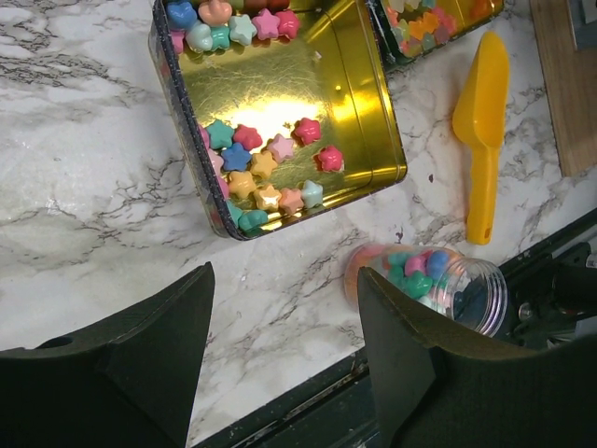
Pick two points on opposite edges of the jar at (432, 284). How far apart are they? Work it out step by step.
True span ≈ 13.4 cm
Endpoints: (347, 267), (507, 300)
Span in the image = sqrt((507 - 347)^2 + (300 - 267)^2) = 163 px
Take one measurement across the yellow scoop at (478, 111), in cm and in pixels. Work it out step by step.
True span ≈ 22.4 cm
Endpoints: (467, 239), (486, 33)
Span in the image = sqrt((486 - 467)^2 + (239 - 33)^2) = 207 px
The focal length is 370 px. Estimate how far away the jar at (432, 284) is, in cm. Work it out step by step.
Depth = focal length * true span / span in the image = 370 * 13.4 / 163 = 30.4 cm
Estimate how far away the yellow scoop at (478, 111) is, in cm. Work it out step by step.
Depth = focal length * true span / span in the image = 370 * 22.4 / 207 = 40.0 cm
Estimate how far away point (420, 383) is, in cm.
7.2
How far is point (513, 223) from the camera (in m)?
0.487
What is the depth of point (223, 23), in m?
0.272
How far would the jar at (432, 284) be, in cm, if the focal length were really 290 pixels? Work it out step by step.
Depth = focal length * true span / span in the image = 290 * 13.4 / 163 = 23.8 cm
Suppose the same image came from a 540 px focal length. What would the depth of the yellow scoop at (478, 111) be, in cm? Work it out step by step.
Depth = focal length * true span / span in the image = 540 * 22.4 / 207 = 58.4 cm
